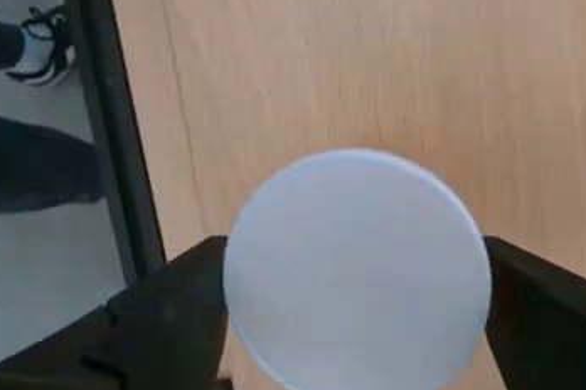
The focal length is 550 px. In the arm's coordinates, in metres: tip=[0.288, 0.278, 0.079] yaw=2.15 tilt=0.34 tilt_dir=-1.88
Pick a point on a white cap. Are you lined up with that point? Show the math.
White cap: pixel (357, 269)
Spot straight below the gripper: (359, 256)
Gap right in the image ≈ 0.002 m
Gap up in the image ≈ 0.003 m
Image right, in the arm's axes = (cos(yaw), sin(yaw)) = (cos(2.15), sin(2.15)) = (-0.547, 0.837)
Image up, in the arm's axes = (-sin(yaw), cos(yaw)) = (-0.837, -0.547)
Move = gap right × image right + gap up × image up = 0.002 × (-0.547, 0.837) + 0.003 × (-0.837, -0.547) = (-0.004, 0.000) m
Goal = tip + move = (0.288, 0.278) + (-0.004, 0.000) = (0.284, 0.278) m
Distance to move = √((-0.004)² + 0.000²) = 0.004 m
Lined up (within 0.02 m)? 0.004 < 0.02, so yes
